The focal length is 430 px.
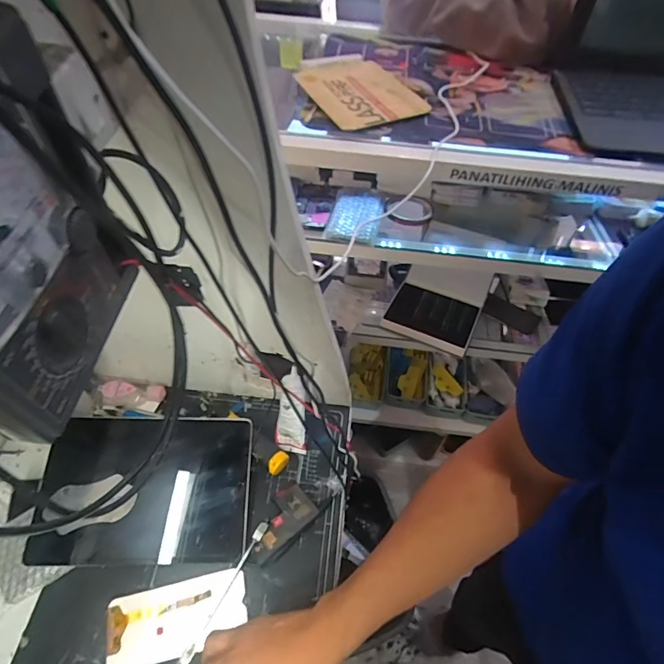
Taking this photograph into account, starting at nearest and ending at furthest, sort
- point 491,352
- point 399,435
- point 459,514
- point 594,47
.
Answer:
1. point 459,514
2. point 594,47
3. point 491,352
4. point 399,435

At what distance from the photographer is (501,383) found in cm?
112.8

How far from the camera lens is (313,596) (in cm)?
51.1

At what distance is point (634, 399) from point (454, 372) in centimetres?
94.0

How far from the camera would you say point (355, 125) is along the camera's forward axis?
0.575 m

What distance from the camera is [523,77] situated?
690mm

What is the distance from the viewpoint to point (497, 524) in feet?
1.258

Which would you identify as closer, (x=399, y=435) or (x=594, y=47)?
(x=594, y=47)

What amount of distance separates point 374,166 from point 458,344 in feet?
1.490

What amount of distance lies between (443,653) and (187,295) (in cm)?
110.3

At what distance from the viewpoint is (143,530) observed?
537 millimetres

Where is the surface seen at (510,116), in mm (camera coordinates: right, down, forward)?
(255, -308, 619)

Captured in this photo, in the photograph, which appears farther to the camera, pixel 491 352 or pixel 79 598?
pixel 491 352

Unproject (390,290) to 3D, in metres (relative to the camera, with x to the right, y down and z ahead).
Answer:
(0.140, -0.100, 1.037)

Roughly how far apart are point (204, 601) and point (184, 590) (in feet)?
0.092

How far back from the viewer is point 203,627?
0.482m

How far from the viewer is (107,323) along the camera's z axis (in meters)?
0.255

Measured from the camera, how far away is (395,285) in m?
1.028

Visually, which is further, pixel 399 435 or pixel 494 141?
pixel 399 435

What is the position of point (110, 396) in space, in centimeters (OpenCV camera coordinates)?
(-32.1, 9.4, 62.9)

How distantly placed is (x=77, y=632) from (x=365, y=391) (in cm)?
79.6

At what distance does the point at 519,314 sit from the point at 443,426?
0.351 metres

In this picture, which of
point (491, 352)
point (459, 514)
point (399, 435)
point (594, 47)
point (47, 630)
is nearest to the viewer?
point (459, 514)
